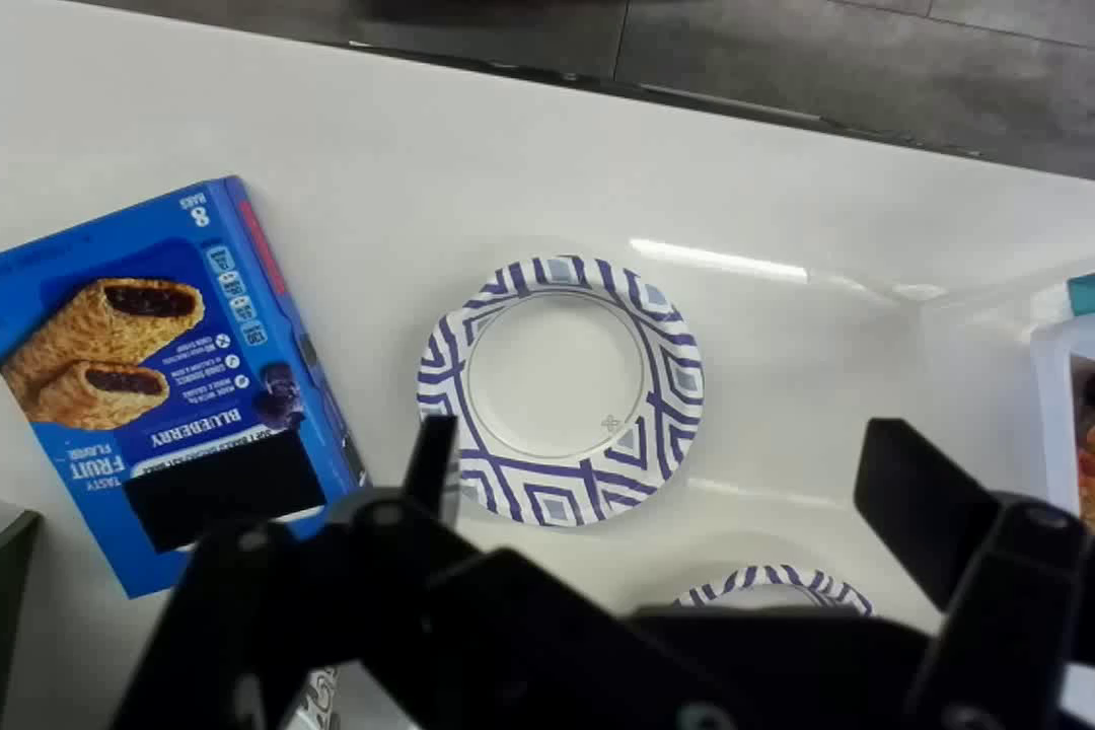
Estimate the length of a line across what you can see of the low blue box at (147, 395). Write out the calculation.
Actual size ≈ 14.8 cm
Edge pixels: (40, 441), (304, 328)
Size in pixels = √((304 − 40)² + (441 − 328)²) = 287 px
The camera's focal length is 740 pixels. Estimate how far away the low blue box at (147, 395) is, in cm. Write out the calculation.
Distance = focal length × actual size / size in pixels = 740 × 14.8 / 287 = 38.2 cm
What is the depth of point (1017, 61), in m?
1.133
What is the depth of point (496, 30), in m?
1.118
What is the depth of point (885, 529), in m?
0.148
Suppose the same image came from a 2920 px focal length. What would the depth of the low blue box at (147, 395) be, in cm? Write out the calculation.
Distance = focal length × actual size / size in pixels = 2920 × 14.8 / 287 = 150.6 cm
